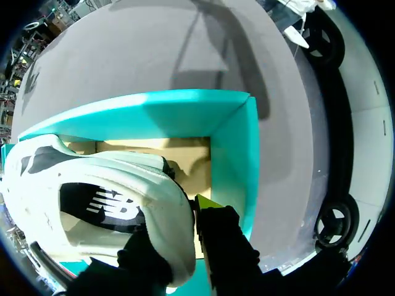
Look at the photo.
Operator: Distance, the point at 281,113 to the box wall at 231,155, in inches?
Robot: Roughly 8.0 in.
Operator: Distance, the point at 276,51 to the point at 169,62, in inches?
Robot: Roughly 11.1 in.
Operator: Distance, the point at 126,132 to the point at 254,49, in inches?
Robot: Roughly 12.6 in.
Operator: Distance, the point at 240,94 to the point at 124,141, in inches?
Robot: Roughly 7.7 in.
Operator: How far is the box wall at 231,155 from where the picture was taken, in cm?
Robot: Roughly 11.3 cm.
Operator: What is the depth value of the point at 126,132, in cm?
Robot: Roughly 14.7 cm.
